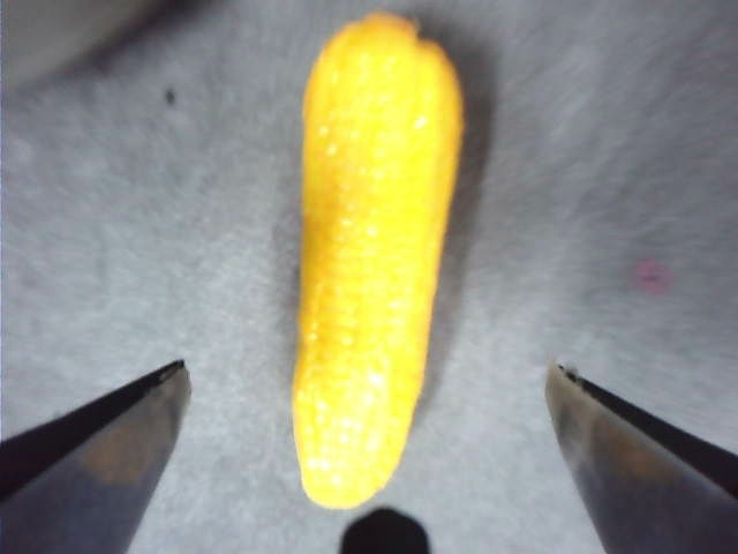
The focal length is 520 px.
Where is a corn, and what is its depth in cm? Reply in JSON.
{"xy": [371, 260], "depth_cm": 13.9}
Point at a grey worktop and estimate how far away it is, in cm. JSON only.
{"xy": [601, 185], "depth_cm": 16.1}
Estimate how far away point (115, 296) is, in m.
0.181
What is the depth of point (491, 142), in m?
0.163
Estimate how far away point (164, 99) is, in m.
0.171
